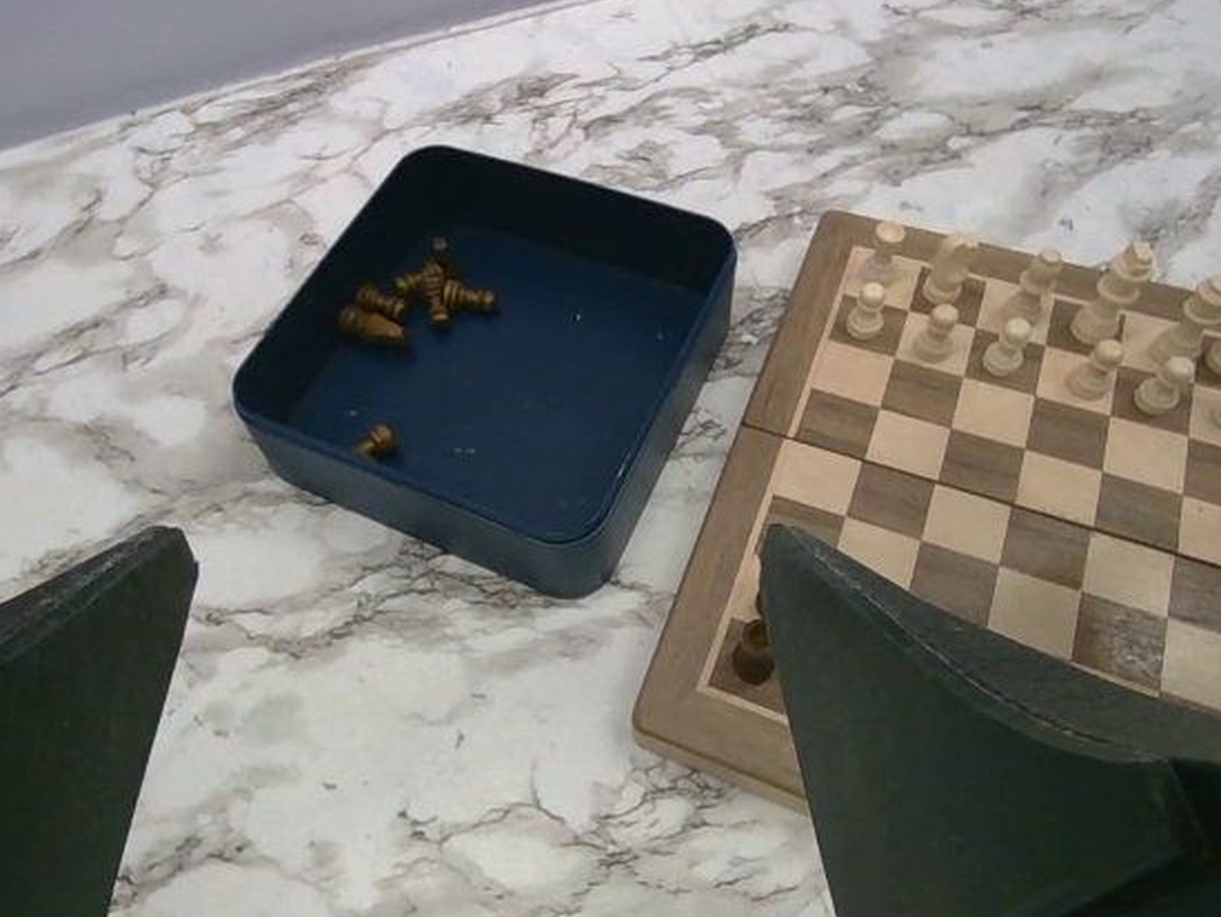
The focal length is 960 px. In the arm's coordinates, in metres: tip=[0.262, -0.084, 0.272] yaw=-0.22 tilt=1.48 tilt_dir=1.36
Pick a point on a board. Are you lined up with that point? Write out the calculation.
Board: pixel (1135, 536)
Spot straight below the gripper: (569, 869)
Offset right in the picture ≈ 0.233 m
Offset up in the picture ≈ 0.112 m
Picture right, in the arm's axes = (cos(yaw), sin(yaw)) = (cos(-0.22), sin(-0.22)) = (0.976, -0.218)
Picture up, in the arm's axes = (-sin(yaw), cos(yaw)) = (0.218, 0.976)
Move = offset right × picture right + offset up × picture up = 0.233 × (0.976, -0.218) + 0.112 × (0.218, 0.976) = (0.252, 0.059) m
Goal = tip + move = (0.262, -0.084) + (0.252, 0.059) = (0.514, -0.025) m
Distance to move = √(0.252² + 0.059²) = 0.259 m
Lined up (within 0.02 m)? 0.259 ≥ 0.02, so no
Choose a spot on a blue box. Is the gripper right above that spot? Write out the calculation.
Blue box: pixel (533, 402)
Spot straight below the gripper: (569, 869)
Offset right in the picture ≈ -0.010 m
Offset up in the picture ≈ 0.213 m
Picture right, in the arm's axes = (cos(yaw), sin(yaw)) = (cos(-0.22), sin(-0.22)) = (0.976, -0.218)
Picture up, in the arm's axes = (-sin(yaw), cos(yaw)) = (0.218, 0.976)
Move = offset right × picture right + offset up × picture up = -0.010 × (0.976, -0.218) + 0.213 × (0.218, 0.976) = (0.037, 0.210) m
Goal = tip + move = (0.262, -0.084) + (0.037, 0.210) = (0.299, 0.126) m
Distance to move = √(0.037² + 0.210²) = 0.213 m
Lined up (within 0.02 m)? 0.213 ≥ 0.02, so no
